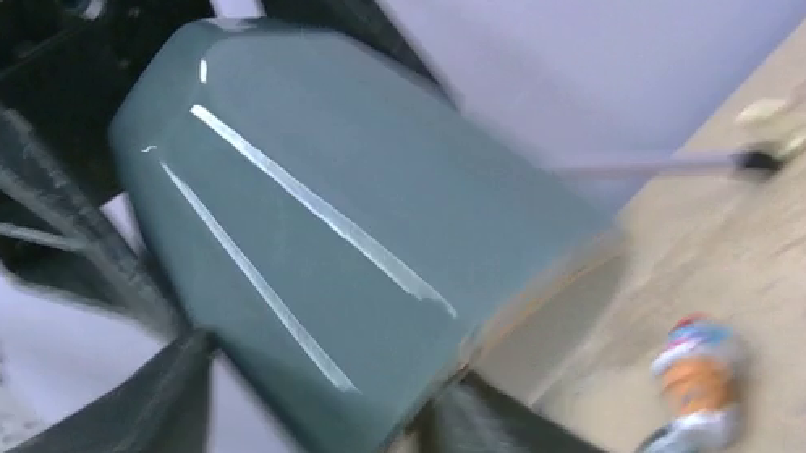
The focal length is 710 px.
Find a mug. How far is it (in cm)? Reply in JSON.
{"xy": [360, 238], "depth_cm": 11.7}
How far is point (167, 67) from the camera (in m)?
0.157
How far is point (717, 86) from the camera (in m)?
0.618
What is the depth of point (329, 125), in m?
0.133
